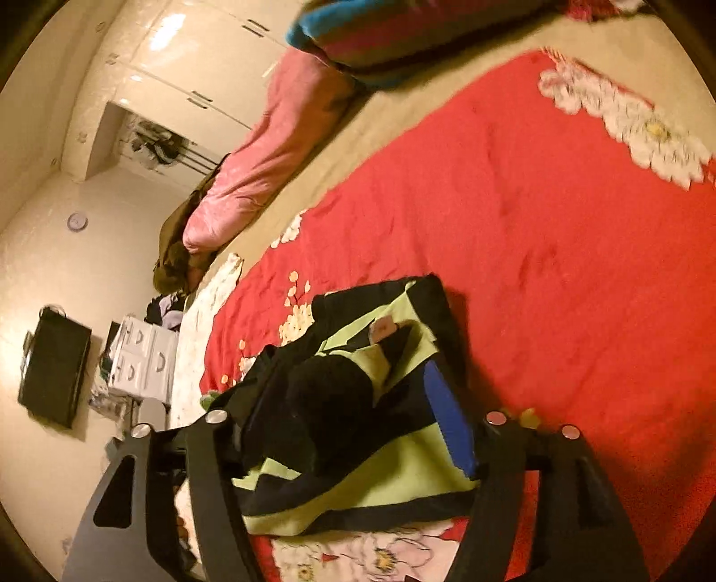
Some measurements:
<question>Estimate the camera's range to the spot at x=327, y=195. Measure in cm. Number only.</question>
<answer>42.2</answer>
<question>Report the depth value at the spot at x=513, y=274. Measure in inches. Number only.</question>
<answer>7.2</answer>
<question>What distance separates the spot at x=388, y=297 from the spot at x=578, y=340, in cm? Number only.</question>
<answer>16.9</answer>
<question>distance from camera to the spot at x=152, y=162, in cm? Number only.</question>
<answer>234.5</answer>
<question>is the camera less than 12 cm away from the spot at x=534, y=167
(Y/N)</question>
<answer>N</answer>
